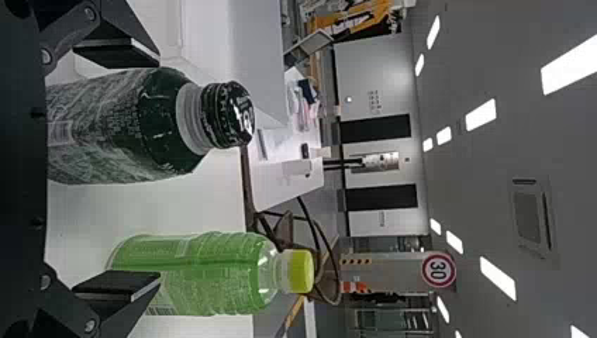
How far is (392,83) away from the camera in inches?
278.39

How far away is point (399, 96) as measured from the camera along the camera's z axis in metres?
7.059

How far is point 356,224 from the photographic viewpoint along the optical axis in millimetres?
7245

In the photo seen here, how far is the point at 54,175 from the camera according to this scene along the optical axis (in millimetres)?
182
